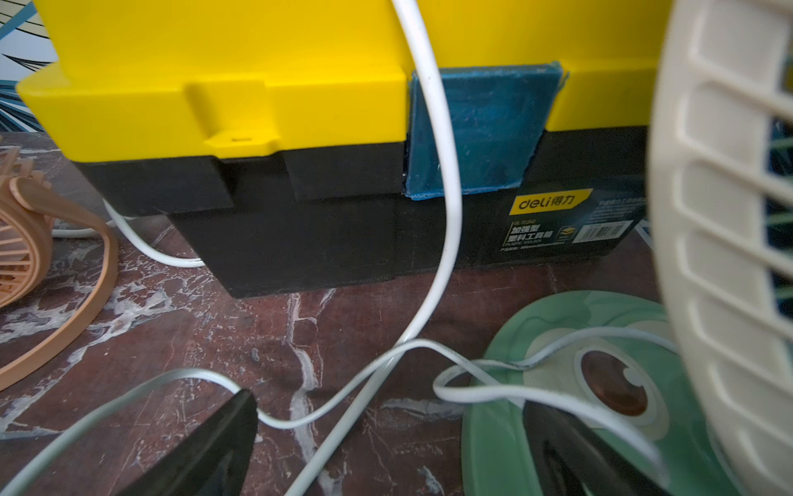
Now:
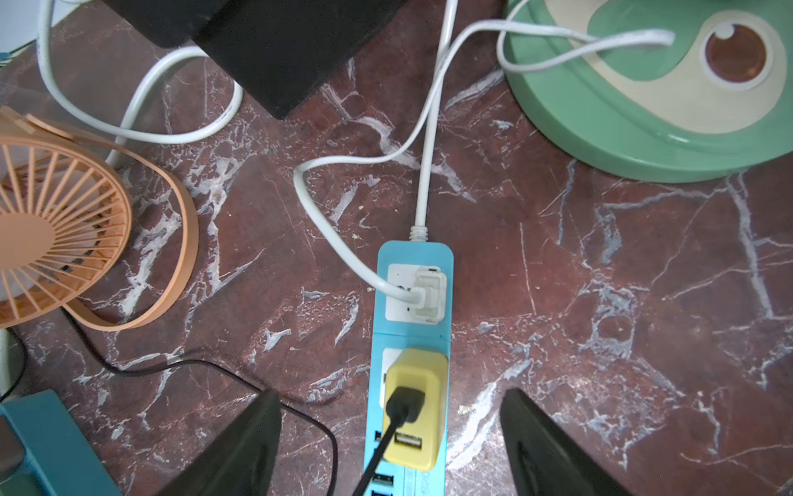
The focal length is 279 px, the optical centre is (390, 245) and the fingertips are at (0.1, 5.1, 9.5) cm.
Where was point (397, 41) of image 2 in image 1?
[382, 301]
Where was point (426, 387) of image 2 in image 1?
out of view
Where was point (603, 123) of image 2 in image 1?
out of view
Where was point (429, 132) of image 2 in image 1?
[345, 418]
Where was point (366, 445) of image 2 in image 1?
out of view
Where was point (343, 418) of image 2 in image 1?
out of view
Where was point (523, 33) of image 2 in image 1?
[485, 384]
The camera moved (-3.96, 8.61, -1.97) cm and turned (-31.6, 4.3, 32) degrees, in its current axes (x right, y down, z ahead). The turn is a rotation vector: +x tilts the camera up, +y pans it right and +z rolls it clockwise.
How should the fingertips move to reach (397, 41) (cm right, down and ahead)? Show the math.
Match in image 1: (382, 301)
Lens distortion: small, but non-square pixels can throw off triangulation
Depth ≈ 23.3 cm
Right of the camera ≈ 0.6 cm
Down from the camera ≈ -15.9 cm
Offset = (right, down, depth) - fingertips = (0.6, -15.9, 23.3) - (0.1, 5.1, 9.5) = (0.5, -21.0, 13.8) cm
If I closed now, would that point be between the fingertips? no
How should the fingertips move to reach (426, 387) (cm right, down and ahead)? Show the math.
Match in image 1: out of view, so can't triangulate
Depth ≈ 12.4 cm
Right of the camera ≈ 1.6 cm
Down from the camera ≈ 5.9 cm
Offset = (right, down, depth) - fingertips = (1.6, 5.9, 12.4) - (0.1, 5.1, 9.5) = (1.5, 0.8, 2.9) cm
If I closed now, would that point be between the fingertips? no
